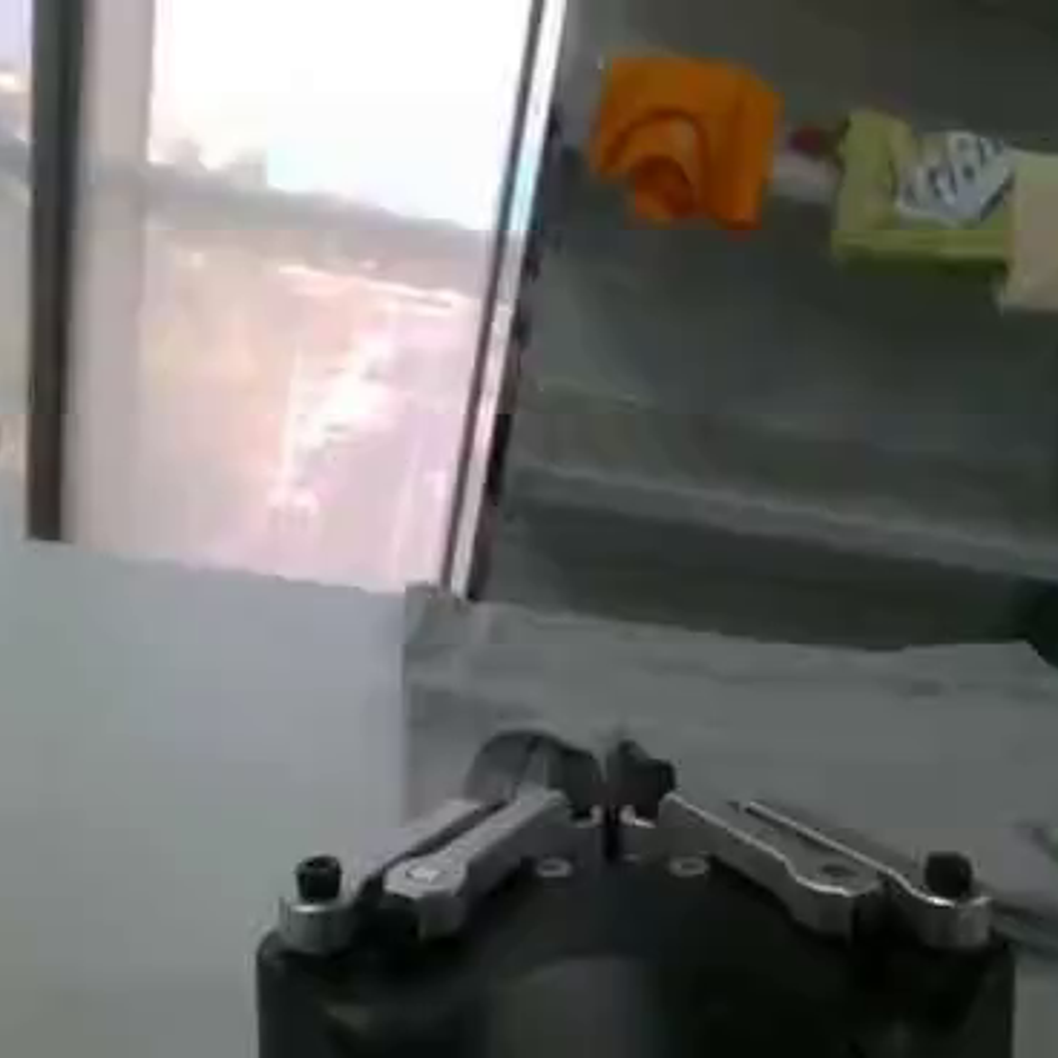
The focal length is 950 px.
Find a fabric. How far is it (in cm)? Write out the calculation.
Location: (688, 127)
Edges: (595, 128), (771, 157)
Size in pixels = √((771 − 595)² + (157 − 128)²) = 178 px
Physical size ≈ 18.0 cm
Distance = focal length × physical size / size in pixels = 950 × 18.0 / 178 = 96.1 cm
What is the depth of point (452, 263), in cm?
155.2
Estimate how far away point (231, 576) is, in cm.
48.7
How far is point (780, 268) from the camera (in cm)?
136.5
